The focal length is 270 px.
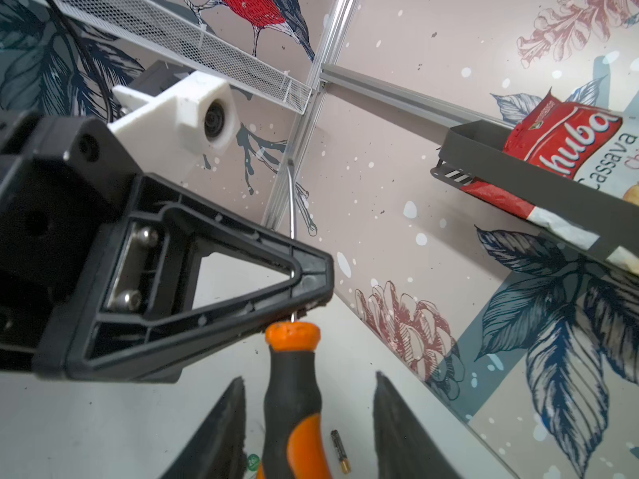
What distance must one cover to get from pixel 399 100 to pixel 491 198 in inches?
11.30

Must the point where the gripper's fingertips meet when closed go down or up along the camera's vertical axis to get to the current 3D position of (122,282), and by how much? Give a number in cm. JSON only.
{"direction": "up", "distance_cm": 3.7}

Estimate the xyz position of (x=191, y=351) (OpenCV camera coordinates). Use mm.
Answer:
(-43, 34, 88)

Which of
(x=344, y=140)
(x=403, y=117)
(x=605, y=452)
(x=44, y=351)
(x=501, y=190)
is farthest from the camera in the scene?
(x=344, y=140)

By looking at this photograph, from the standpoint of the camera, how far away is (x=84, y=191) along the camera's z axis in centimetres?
8.0

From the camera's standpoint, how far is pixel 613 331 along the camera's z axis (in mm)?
391

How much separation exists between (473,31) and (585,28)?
15.2 centimetres

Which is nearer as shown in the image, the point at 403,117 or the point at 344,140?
the point at 403,117

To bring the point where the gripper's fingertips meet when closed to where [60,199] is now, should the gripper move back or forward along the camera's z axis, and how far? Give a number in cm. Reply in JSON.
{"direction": "back", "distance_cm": 1.8}

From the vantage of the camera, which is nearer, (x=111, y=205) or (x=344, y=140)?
(x=111, y=205)

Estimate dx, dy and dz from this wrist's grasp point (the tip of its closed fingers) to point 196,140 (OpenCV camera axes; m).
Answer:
(-0.061, -0.098, 0.044)

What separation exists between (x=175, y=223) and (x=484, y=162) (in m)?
0.354

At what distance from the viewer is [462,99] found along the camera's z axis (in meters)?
0.494

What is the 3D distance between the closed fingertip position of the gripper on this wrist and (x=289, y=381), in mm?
16

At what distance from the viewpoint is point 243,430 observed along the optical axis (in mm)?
88

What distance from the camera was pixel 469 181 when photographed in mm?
360

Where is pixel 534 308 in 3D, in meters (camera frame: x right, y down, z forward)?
(0.346, 0.104, 0.446)

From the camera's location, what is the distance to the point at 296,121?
27.89 inches

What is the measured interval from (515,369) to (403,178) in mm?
376

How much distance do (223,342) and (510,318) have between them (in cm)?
52.2

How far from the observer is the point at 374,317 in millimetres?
624

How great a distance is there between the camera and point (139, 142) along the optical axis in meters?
0.120

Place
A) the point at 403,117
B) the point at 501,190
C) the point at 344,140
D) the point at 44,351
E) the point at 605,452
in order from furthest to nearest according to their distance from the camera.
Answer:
the point at 344,140 → the point at 403,117 → the point at 605,452 → the point at 501,190 → the point at 44,351

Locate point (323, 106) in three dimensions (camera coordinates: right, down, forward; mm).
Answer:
(10, -326, 699)

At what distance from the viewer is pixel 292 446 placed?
0.247 feet

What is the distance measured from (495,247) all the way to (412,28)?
43.4cm

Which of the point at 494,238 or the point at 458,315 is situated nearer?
the point at 494,238
